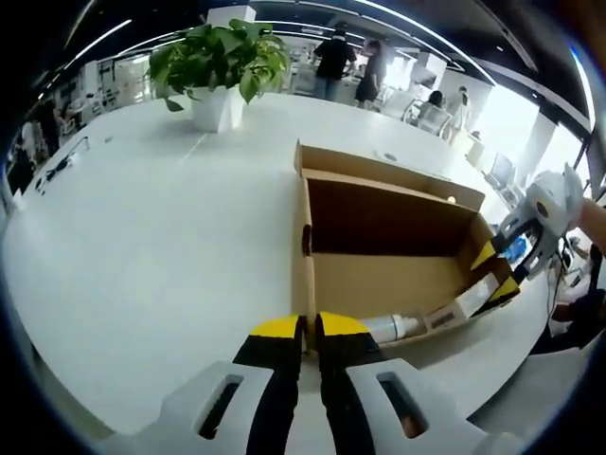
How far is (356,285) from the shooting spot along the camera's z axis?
8.70 inches

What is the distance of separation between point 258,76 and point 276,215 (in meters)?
0.319

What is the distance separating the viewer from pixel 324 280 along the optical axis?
8.60 inches

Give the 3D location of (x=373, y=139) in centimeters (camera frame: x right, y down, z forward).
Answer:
(20.2, -27.5, 57.8)

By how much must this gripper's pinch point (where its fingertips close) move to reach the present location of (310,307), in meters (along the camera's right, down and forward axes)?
(0.002, -0.004, -0.017)

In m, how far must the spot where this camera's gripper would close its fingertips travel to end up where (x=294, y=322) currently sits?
0.027

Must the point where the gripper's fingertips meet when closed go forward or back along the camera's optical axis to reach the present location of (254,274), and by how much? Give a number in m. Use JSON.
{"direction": "forward", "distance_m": 0.086}

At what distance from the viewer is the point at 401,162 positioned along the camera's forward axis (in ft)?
1.653

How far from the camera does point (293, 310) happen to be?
0.191m

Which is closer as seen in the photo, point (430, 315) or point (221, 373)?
point (221, 373)

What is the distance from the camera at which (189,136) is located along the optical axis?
1.323 feet

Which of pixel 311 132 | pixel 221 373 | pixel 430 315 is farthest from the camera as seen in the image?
pixel 311 132

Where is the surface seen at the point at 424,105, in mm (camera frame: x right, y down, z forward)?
(1709, -1795, 2235)

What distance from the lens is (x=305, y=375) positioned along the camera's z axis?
0.147 m

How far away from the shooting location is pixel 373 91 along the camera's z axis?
2.159 m

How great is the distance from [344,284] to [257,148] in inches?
13.15

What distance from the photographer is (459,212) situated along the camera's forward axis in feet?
0.786

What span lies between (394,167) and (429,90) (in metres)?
3.760

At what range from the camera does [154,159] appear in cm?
32.2

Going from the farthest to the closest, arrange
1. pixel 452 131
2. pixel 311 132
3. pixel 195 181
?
pixel 452 131, pixel 311 132, pixel 195 181

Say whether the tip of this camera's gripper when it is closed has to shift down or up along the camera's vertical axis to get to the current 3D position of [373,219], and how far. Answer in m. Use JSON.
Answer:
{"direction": "up", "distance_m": 0.058}

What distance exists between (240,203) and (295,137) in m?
0.274

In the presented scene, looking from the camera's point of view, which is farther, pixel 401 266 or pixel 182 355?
pixel 401 266

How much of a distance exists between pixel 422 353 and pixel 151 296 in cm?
31.6

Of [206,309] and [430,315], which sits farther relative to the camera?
[430,315]

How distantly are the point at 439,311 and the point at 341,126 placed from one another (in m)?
0.607

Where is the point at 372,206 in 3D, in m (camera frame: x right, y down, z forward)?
(0.071, -0.023, 0.222)
